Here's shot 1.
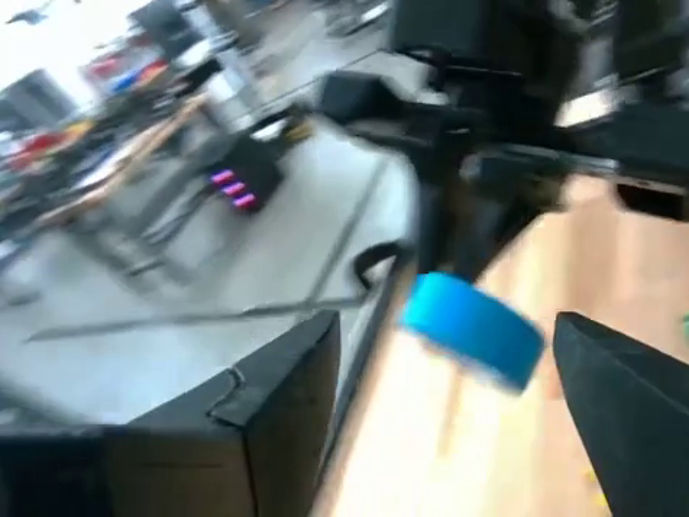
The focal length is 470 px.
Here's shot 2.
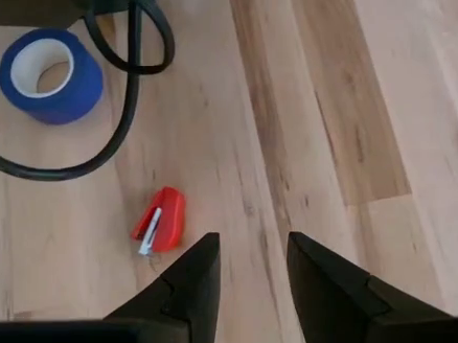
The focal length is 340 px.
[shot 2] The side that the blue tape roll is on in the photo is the left.
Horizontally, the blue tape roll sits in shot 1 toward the right.
